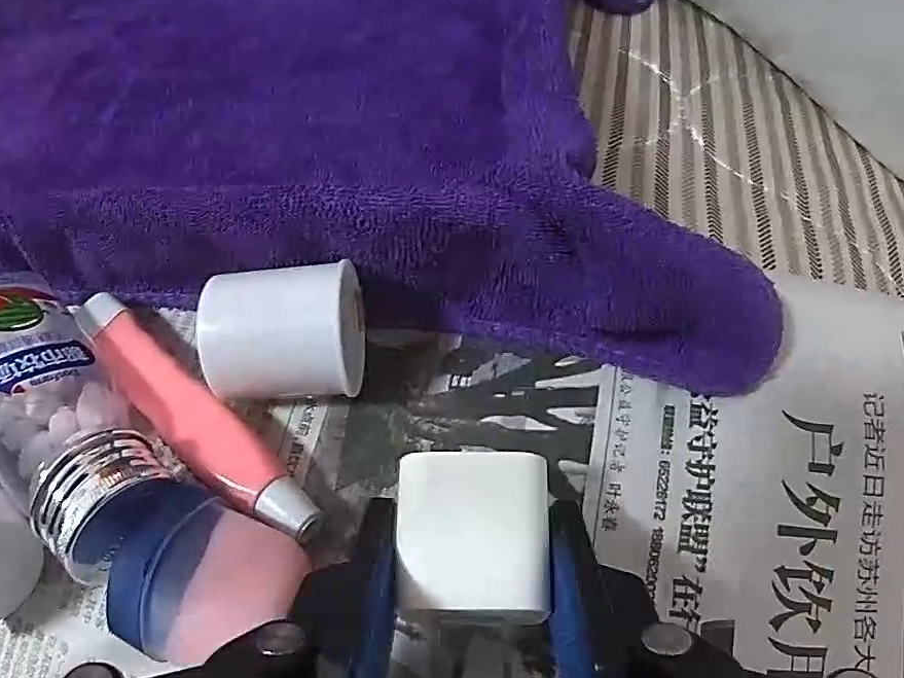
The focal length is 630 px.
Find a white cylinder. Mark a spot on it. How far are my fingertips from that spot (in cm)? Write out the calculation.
Where the fingertips would meet: at (478, 533), depth ≈ 12.9 cm
White cylinder: at (280, 333), depth ≈ 12.1 cm
Ahead = object depth - fingertip depth = 12.1 - 12.9 = -0.8 cm
Right of the fingertips ≈ -3.9 cm
Down from the fingertips ≈ -4.2 cm
Straight-line distance = √(ahead² + right² + down²) = √((-0.8)² + (-3.9)² + (-4.2)²) = 5.8 cm
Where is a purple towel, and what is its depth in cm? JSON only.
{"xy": [148, 111], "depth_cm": 19.3}
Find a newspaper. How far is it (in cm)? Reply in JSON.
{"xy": [822, 520], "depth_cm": 12.1}
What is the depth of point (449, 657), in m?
0.113
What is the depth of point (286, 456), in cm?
13.4
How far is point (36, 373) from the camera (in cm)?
10.9
